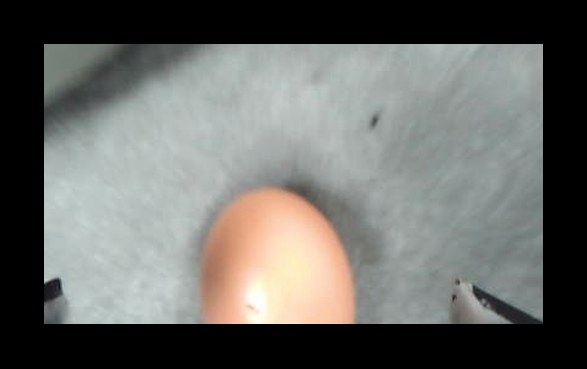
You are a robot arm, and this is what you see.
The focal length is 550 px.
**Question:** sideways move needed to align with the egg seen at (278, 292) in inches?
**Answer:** right 0.2 inches

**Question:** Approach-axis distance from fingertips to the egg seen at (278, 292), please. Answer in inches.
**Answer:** roughly 0.5 inches

